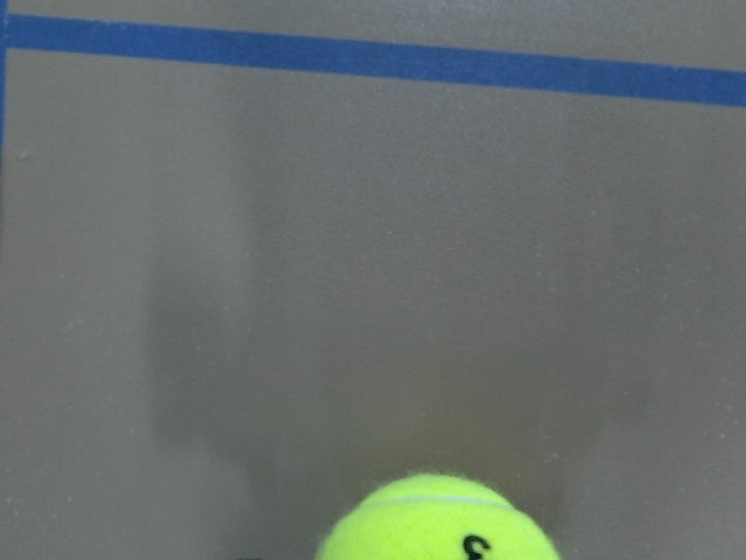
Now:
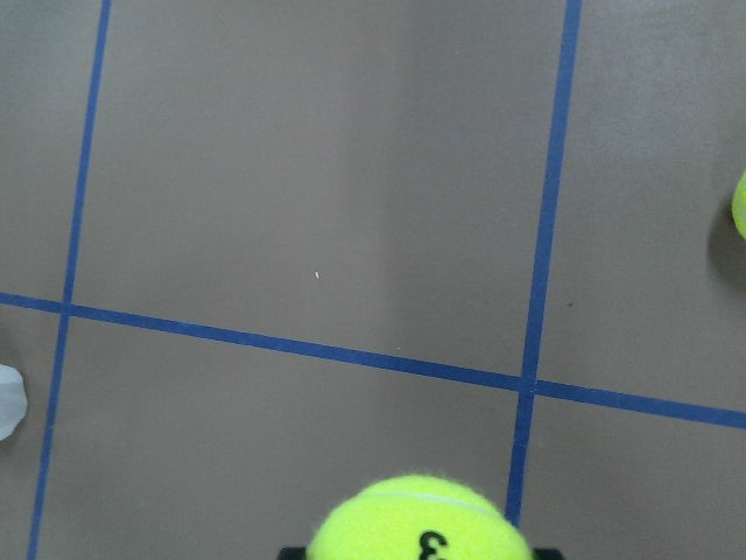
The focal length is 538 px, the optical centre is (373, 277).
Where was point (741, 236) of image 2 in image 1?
out of view
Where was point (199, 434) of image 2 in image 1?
out of view
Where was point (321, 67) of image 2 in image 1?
out of view
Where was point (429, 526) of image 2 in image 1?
moved
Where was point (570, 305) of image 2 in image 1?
out of view
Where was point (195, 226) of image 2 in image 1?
out of view
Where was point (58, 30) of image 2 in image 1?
out of view
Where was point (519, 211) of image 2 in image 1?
out of view
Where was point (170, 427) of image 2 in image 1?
out of view
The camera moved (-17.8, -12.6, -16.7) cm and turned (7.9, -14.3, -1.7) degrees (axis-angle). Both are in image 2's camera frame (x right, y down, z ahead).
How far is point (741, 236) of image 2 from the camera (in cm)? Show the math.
Match in image 1: out of view, so can't triangulate
Estimated depth ≈ 33.6 cm
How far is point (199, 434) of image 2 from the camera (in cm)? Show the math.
Match in image 1: out of view, so can't triangulate
Estimated depth ≈ 44.3 cm
